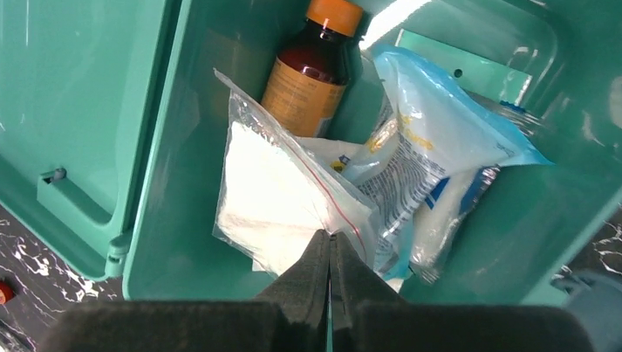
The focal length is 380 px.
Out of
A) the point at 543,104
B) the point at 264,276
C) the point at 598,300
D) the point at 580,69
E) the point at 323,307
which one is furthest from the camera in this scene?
the point at 264,276

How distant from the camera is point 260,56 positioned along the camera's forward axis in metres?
0.202

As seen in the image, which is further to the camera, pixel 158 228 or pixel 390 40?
pixel 390 40

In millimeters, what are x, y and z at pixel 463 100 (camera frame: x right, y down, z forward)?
(65, -32, 158)

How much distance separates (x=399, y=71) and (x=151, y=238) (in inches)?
5.44

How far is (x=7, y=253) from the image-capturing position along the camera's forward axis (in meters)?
0.402

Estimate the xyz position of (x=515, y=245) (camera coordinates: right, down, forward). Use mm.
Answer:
(88, 30, 157)

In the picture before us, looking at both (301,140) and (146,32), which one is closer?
(146,32)

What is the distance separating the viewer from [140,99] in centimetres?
15.5

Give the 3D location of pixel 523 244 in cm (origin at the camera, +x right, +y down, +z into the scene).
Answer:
(8.8, 2.8, 15.0)

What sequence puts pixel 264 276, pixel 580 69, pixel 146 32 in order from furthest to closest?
pixel 264 276, pixel 580 69, pixel 146 32

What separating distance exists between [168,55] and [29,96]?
0.457 feet

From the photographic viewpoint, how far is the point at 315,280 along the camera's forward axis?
0.090 metres

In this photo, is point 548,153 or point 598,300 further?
point 548,153

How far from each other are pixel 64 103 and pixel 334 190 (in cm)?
16.9

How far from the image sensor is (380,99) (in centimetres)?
23.7

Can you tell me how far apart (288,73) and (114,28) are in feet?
0.279

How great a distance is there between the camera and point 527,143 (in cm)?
15.8

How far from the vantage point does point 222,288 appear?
0.746 ft

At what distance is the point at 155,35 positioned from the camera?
0.465ft

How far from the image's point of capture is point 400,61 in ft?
0.528

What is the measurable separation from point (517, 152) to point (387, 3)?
0.114 meters

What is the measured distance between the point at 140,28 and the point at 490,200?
0.188m
